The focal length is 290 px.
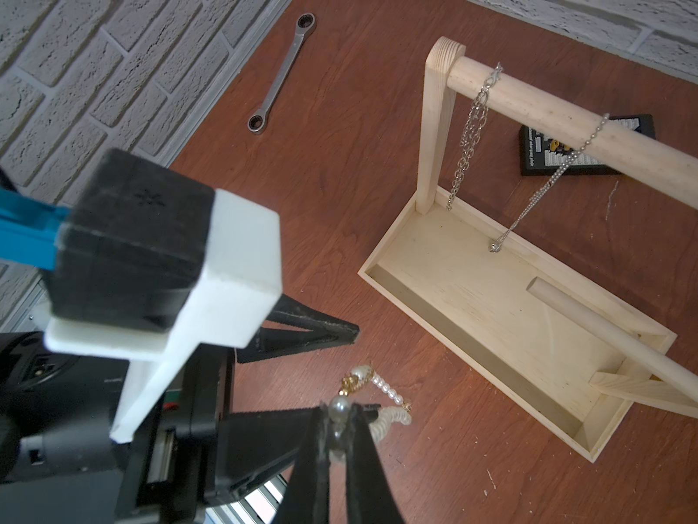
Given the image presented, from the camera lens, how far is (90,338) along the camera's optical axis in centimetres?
7.6

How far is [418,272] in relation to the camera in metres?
0.405

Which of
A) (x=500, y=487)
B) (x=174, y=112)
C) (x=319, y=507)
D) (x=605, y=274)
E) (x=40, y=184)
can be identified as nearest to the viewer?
(x=319, y=507)

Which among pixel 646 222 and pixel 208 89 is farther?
pixel 208 89

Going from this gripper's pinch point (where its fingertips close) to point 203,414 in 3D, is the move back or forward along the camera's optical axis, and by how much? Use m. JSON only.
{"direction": "forward", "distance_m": 0.031}

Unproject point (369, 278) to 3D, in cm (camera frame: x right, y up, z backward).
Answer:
(2.5, -2.0, -38.4)

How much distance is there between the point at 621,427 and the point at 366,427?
41.7 centimetres

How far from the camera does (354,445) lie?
0.250ft

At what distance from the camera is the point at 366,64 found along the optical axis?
48.6 cm

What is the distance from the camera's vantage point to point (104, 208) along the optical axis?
0.063 metres

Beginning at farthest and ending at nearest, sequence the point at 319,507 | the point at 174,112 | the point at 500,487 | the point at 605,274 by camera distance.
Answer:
the point at 174,112 > the point at 605,274 > the point at 500,487 > the point at 319,507

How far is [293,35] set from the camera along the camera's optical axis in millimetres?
523

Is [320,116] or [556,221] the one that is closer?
[556,221]

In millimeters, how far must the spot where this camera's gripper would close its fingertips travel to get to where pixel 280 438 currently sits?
55

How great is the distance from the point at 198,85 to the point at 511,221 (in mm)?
603

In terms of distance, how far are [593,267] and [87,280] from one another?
0.477m

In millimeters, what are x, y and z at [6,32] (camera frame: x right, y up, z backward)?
(-417, 260, -338)

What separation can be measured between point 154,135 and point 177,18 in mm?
188

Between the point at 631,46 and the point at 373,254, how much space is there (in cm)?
43.4

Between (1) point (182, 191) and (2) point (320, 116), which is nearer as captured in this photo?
(1) point (182, 191)

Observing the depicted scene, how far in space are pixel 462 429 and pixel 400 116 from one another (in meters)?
0.416

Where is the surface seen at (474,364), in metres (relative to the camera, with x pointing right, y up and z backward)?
(0.149, -0.114, -0.357)

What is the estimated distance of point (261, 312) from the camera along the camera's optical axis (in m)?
0.082

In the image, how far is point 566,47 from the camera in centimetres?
43.6

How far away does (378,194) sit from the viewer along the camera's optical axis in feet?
1.438

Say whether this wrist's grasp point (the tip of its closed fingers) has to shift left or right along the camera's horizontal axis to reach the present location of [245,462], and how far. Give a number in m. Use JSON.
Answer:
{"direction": "left", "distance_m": 0.042}

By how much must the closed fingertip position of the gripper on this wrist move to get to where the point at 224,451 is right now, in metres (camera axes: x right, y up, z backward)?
(-0.051, -0.026, -0.029)
